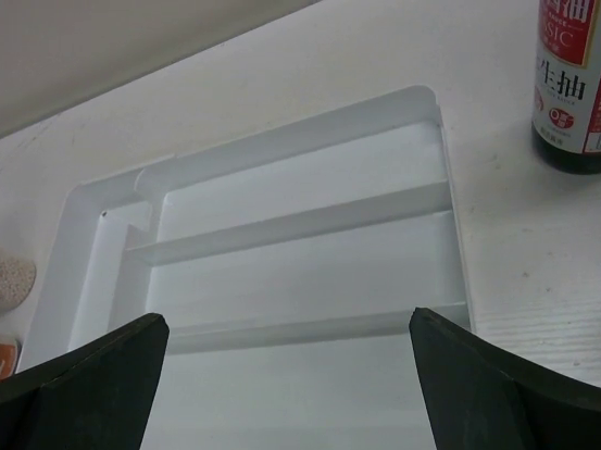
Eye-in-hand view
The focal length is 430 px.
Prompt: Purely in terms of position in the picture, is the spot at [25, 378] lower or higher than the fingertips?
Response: Lower.

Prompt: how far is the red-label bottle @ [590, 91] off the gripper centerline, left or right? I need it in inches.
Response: Right by 5.8 inches.

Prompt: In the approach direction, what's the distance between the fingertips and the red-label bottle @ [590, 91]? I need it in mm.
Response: 115 millimetres.

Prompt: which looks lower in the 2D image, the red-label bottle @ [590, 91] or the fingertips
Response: The fingertips.

